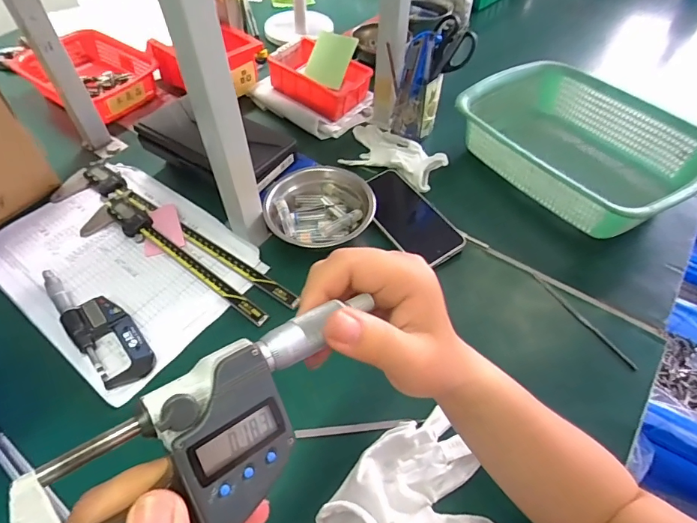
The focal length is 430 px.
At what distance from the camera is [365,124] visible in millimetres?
668

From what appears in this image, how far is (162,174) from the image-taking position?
0.608 metres

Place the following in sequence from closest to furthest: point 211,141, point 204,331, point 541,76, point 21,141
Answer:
point 211,141
point 204,331
point 21,141
point 541,76

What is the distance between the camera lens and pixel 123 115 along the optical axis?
67.9cm

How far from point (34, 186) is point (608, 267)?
2.382ft

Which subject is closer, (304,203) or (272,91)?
(304,203)

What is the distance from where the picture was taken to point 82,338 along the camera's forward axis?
0.444 m

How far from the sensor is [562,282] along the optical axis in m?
0.504

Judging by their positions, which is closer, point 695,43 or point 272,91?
point 272,91

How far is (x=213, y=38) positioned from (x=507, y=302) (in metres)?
0.403

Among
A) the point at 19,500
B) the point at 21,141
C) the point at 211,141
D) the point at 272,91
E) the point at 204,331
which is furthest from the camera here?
the point at 272,91

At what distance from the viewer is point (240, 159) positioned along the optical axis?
433mm

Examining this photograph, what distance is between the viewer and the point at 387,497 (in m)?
0.359

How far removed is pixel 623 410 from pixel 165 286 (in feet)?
1.619

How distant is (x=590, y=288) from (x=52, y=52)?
0.704 meters

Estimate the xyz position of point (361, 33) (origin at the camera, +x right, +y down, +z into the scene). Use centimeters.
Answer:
(2.3, -39.8, 75.6)

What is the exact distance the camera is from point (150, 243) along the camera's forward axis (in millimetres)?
531

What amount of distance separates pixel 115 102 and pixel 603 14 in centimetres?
116.1

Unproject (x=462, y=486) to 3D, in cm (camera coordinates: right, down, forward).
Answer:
(9.6, 19.0, 36.5)

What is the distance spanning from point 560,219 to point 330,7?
30.86 inches

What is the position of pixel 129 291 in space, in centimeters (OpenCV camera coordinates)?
(-24.9, 3.4, 49.4)

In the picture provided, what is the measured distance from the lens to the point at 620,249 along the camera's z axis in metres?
0.521

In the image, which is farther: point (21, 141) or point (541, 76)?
point (541, 76)
